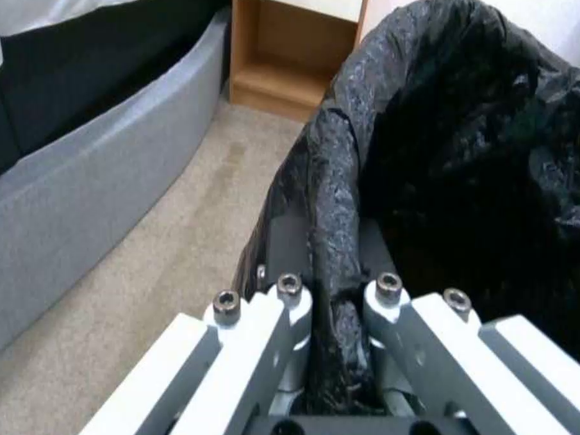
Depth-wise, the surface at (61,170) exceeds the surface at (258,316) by 39.3 centimeters.
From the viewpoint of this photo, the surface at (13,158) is 42.7 centimeters away.
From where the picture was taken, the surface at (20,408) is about 42.4 centimeters away.
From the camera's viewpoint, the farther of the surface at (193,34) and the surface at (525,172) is the surface at (193,34).
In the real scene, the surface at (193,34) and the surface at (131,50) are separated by 27.4 centimeters, point to point.
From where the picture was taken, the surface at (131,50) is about 59.8 centimeters away.
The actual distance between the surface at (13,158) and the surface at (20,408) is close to 25.5 centimeters.
